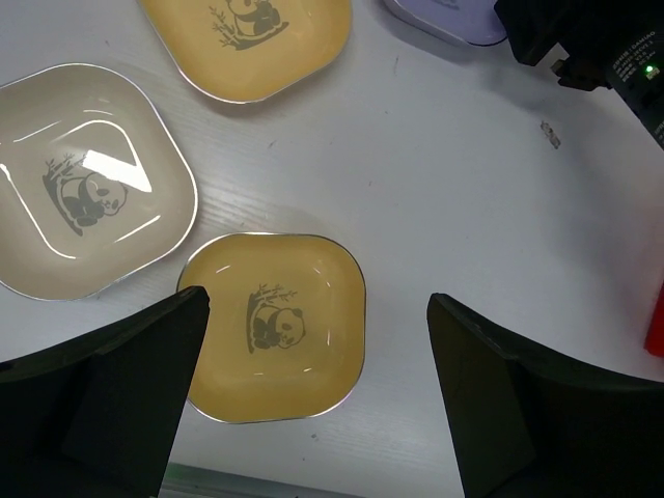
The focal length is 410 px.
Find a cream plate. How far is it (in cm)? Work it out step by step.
Position in the image: (100, 197)
Endpoints: (99, 67), (99, 289)
Apparent span = 289 - 67 = 222 px
Physical span ≈ 15.2 cm
Distance from the camera = focal length · physical span / apparent span = 410 · 15.2 / 222 = 28.1 cm
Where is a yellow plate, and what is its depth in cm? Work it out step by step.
Position in the image: (282, 353)
Endpoints: (267, 235), (283, 418)
Apparent span = √((283 - 267)² + (418 - 235)²) = 184 px
Physical span ≈ 14.1 cm
Distance from the camera = focal length · physical span / apparent span = 410 · 14.1 / 184 = 31.4 cm
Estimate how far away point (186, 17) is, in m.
0.311
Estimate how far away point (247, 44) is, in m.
0.324
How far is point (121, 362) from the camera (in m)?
0.091
